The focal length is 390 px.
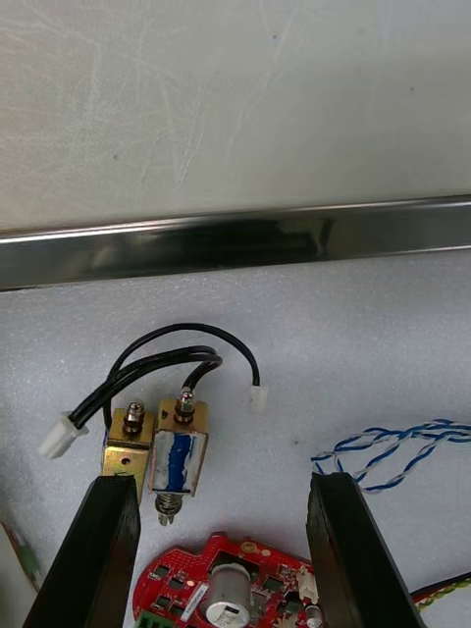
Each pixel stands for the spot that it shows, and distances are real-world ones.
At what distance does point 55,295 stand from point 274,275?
64mm

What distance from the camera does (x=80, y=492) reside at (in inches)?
5.59

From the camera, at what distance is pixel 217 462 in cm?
13.9

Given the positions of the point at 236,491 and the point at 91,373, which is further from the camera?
the point at 236,491

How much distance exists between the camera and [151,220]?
0.347ft

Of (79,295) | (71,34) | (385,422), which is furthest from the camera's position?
(385,422)

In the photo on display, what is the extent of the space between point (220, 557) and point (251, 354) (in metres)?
0.088

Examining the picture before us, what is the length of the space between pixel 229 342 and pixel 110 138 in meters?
0.066

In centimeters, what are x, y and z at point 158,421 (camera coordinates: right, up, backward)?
(-2.1, -3.6, -11.9)

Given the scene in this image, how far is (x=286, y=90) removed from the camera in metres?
0.096

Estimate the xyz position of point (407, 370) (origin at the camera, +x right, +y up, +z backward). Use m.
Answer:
(0.060, -0.022, -0.128)

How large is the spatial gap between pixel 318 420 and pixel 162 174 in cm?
9.5

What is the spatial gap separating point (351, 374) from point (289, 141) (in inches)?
2.95

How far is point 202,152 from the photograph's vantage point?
0.101 m

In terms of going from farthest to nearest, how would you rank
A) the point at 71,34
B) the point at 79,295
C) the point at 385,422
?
the point at 385,422 > the point at 79,295 > the point at 71,34

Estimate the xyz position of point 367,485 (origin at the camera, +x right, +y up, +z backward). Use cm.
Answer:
(5.4, -6.9, -14.7)

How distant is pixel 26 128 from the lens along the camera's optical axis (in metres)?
0.097

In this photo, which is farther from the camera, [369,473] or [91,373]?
[369,473]

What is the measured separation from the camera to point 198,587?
6.18 inches

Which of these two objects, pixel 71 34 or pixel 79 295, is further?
pixel 79 295

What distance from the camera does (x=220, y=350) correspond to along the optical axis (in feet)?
0.399

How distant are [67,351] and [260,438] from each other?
71 millimetres

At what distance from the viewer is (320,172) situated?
0.104 meters
